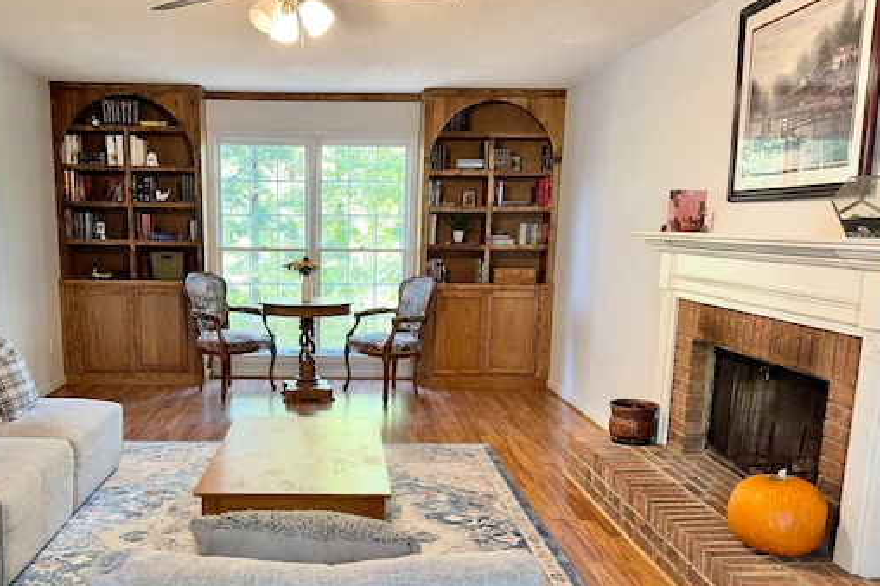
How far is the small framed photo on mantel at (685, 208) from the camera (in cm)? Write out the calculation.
Endpoints: (685, 189), (685, 232)
Actual size ≈ 22.2 cm
Size in the image = 232 − 189 = 43 px
Focal length ≈ 770 px
Distance = focal length × actual size ÷ size in the image = 770 × 22.2 ÷ 43 = 397.5 cm
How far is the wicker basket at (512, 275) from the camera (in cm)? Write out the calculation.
Endpoints: (493, 275), (538, 275)
Actual size ≈ 38.3 cm
Size in the image = 538 − 493 = 45 px
Distance = focal length × actual size ÷ size in the image = 770 × 38.3 ÷ 45 = 655.4 cm
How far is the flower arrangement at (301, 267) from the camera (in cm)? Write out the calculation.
Endpoints: (285, 269), (311, 258)
Actual size ≈ 22.2 cm
Size in the image = √((311 − 285)² + (269 − 258)²) = 28 px
Distance = focal length × actual size ÷ size in the image = 770 × 22.2 ÷ 28 = 610.5 cm
